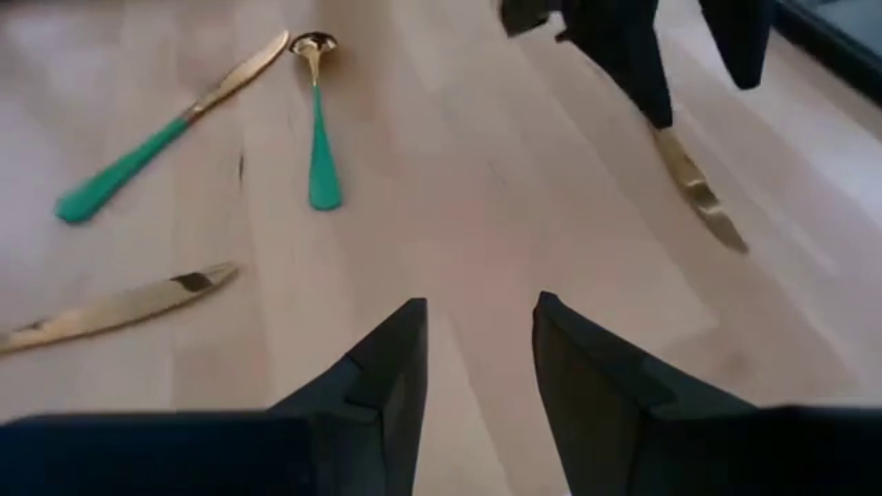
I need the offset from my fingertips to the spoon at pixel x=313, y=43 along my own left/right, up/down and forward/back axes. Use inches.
4.7 inches left, then 3.4 inches up, then 12.5 inches forward
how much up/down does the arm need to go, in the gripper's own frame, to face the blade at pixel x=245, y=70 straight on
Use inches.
2.5 inches up
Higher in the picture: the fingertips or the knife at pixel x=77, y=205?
the knife at pixel x=77, y=205
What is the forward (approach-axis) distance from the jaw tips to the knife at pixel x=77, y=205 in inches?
6.8 inches
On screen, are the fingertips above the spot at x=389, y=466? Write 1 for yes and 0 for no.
1
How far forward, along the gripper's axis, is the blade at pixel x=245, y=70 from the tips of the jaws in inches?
11.5 inches
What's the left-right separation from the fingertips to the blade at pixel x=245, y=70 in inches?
6.7 inches left
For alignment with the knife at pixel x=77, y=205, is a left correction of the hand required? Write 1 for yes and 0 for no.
1
